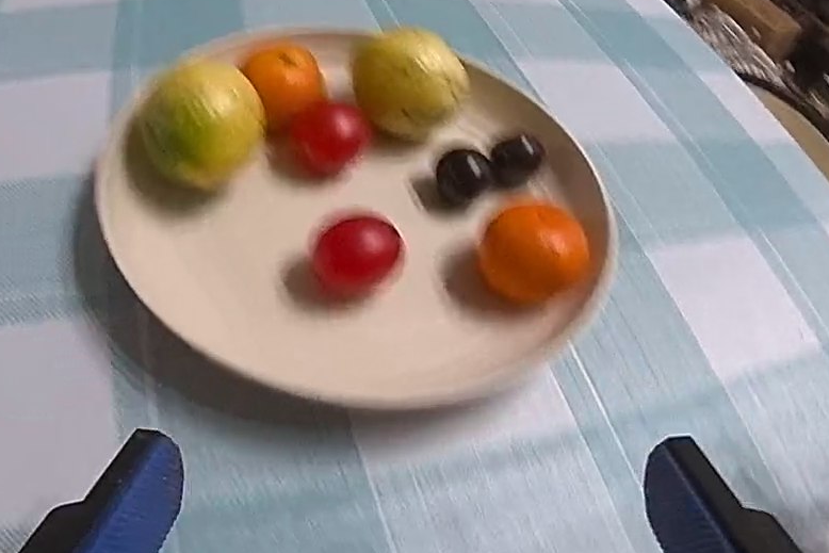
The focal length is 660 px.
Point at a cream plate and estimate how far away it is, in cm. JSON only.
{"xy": [214, 262], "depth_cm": 23.0}
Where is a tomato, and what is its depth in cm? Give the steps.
Location: (356, 253)
Opposite edges: (313, 275), (399, 232)
Size in pixels = sqrt((399 - 313)**2 + (275 - 232)**2) = 96 px
True size ~ 3.3 cm
Depth = focal length * true size / size in pixels = 660 * 3.3 / 96 = 22.7 cm
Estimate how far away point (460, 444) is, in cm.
20.8
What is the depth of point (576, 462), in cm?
21.2
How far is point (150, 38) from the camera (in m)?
0.32
